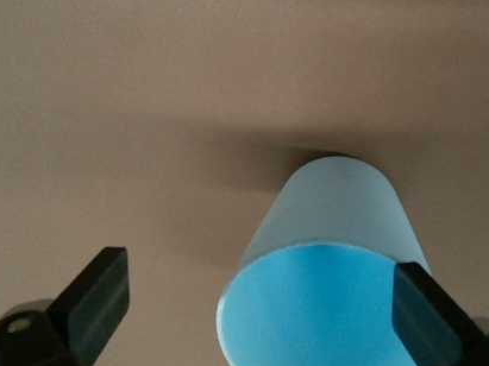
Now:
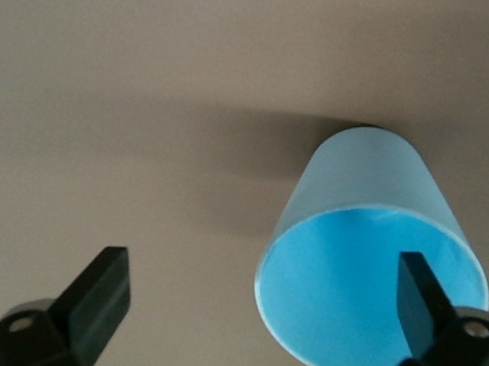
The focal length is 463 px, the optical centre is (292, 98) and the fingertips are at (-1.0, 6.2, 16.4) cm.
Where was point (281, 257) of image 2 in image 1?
[246, 288]
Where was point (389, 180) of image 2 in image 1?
[353, 212]
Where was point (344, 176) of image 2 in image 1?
[309, 208]
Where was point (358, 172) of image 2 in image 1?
[323, 205]
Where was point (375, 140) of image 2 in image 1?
[347, 171]
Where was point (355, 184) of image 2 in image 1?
[322, 219]
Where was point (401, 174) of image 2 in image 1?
[366, 205]
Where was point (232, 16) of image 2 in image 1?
[216, 36]
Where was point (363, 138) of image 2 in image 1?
[335, 168]
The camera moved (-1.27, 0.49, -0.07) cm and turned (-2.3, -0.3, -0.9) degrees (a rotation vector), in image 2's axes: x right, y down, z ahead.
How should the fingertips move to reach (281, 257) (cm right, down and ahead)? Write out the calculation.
Match in image 1: (246, 288)
Lens distortion: small
Corrected for the turn = (246, 288) rotated by (2.3, 0.3, 0.9) degrees = (246, 266)
Shift in x = 246 − 281 = -35 px
Pixels from centre = 246 − 292 = -46 px
Depth = (focal length × move right − pixels from centre × move ahead) ÷ shift = (463 × (-1.27) − (-46) × (-0.07)) ÷ (-35) = (-588.01 − 3.22) ÷ (-35) = -591.23 ÷ (-35) = 16.9 cm
Right of the camera = (x − centre x) × depth ÷ focal length = (281 − 292) × 16.9 ÷ 463 = -0.4 cm
Down from the camera = (y − centre y) × depth ÷ focal length = (257 − 98) × 16.9 ÷ 463 = 5.8 cm
Offset = (right, down, depth) − fingertips = (-0.4, 5.8, 16.9) − (-1.0, 6.2, 16.4) = (0.6, -0.4, 0.5) cm
Between the fingers? maybe
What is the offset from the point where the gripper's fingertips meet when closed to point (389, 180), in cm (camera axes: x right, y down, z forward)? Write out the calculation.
Match in image 1: (353, 212)
Lens distortion: small
Corrected for the turn = (353, 212) rotated by (2.3, 0.3, 0.9) degrees = (353, 193)
Shift in x = 353 − 389 = -36 px
Pixels from centre = 353 − 292 = 61 px
Depth = (focal length × move right − pixels from centre × move ahead) ÷ shift = (463 × (-1.27) − 61 × (-0.07)) ÷ (-36) = (-588.01 − (-4.27)) ÷ (-36) = -583.74 ÷ (-36) = 16.2 cm
Right of the camera = (x − centre x) × depth ÷ focal length = (389 − 292) × 16.2 ÷ 463 = 3.4 cm
Down from the camera = (y − centre y) × depth ÷ focal length = (180 − 98) × 16.2 ÷ 463 = 2.9 cm
Offset = (right, down, depth) − fingertips = (3.4, 2.9, 16.2) − (-1.0, 6.2, 16.4) = (4.4, -3.3, -0.2) cm
Between the fingers? no
